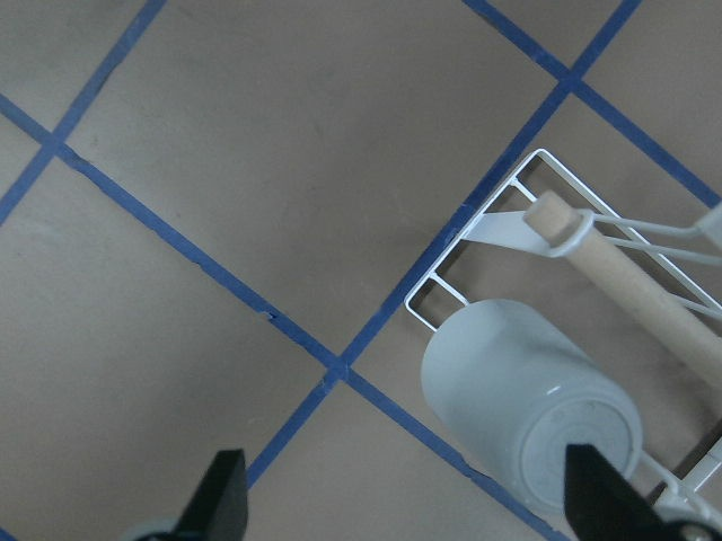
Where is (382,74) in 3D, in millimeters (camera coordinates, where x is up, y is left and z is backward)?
(126, -13, -336)

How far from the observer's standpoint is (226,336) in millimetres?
350

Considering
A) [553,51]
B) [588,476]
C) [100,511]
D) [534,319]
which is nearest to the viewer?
[588,476]

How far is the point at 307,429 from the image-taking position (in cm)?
35.5

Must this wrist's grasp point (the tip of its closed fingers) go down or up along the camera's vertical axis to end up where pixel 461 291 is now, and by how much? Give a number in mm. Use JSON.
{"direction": "up", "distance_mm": 44}

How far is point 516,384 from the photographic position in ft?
0.679

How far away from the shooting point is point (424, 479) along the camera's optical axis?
0.357 metres

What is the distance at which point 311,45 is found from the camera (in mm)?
335

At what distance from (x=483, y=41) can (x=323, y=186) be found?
0.452 feet

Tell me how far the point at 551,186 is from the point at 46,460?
0.386 m

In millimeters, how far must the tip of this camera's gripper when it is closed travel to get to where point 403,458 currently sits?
209

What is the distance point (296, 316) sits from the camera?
1.145 ft

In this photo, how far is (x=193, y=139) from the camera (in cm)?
34.0

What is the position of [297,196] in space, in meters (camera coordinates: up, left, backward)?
(0.048, 0.043, -0.343)

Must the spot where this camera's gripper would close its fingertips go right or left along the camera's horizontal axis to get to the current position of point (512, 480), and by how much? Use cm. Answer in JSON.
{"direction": "right", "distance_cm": 4.4}

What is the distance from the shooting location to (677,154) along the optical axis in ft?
1.112

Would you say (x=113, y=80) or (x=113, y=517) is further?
(x=113, y=517)

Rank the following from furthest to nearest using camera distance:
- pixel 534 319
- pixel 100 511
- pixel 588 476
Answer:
1. pixel 100 511
2. pixel 534 319
3. pixel 588 476

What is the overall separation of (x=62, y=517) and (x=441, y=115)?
1.232 ft

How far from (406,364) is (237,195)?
158mm

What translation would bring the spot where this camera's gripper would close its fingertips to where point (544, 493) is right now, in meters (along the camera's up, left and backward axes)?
(-0.026, -0.056, -0.036)

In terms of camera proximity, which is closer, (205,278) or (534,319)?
(534,319)

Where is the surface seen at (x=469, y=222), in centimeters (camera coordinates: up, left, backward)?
(3.1, -6.8, -33.5)

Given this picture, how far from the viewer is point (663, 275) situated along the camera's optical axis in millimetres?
343

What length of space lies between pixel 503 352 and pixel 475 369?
0.047 ft

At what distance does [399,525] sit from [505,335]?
7.85 inches
